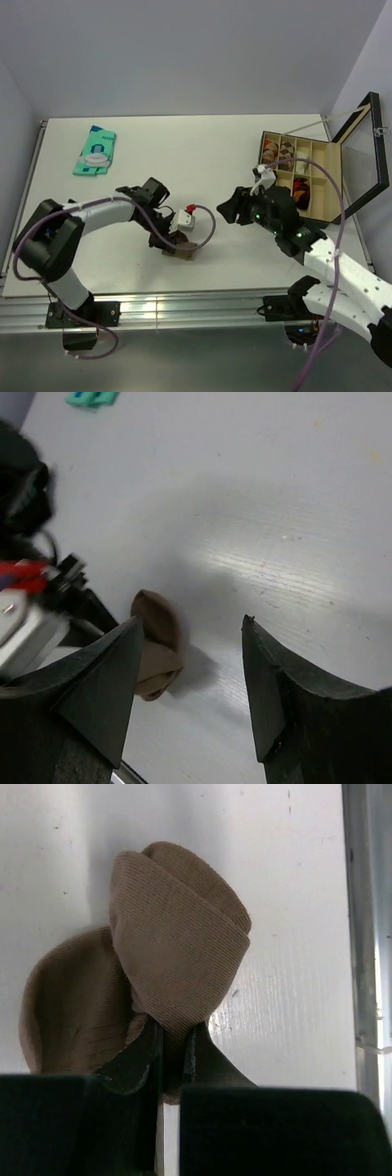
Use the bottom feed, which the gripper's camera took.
Relative to the surface at (69, 1083), how far back does the tan-brown sock at pixel (181, 939) sit?
A) 0.08 meters B) 0.05 meters
=> A
Range to the surface at (240, 852)?
A) 0.45 meters B) 0.73 meters C) 0.17 meters D) 0.28 meters
=> C
Give me the range from the camera to the surface at (223, 960).
A) 0.12 meters B) 0.03 meters C) 0.06 meters D) 0.21 meters
=> A
How far from the camera would you say the surface at (39, 1002) is?
A) 0.14 meters B) 0.29 meters
=> A
Compare the surface at (149, 978) with the surface at (91, 827): which one is closer to the camera?
A) the surface at (91, 827) B) the surface at (149, 978)
=> B
